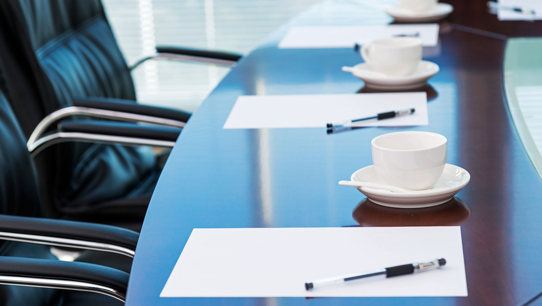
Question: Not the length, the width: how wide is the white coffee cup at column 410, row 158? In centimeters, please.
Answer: ~8.4 centimeters.

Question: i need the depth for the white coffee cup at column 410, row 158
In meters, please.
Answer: ~1.071 meters.

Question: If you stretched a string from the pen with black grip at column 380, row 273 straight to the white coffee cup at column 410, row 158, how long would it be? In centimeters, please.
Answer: ~17.2 centimeters.

